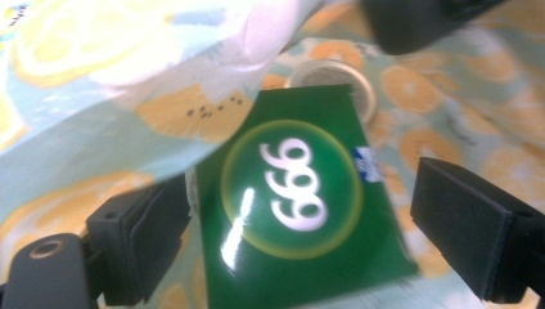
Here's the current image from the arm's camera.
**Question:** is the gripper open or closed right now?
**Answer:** Open

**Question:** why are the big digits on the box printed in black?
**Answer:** They aren't black, the big digits are white.

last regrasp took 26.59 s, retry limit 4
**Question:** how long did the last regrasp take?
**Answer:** 26.59 s

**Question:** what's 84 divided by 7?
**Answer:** 84 divided by 7 is 12.

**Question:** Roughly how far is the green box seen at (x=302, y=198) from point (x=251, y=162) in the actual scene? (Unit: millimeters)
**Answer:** 21 mm

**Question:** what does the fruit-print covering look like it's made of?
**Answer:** Fabric, by the look of it

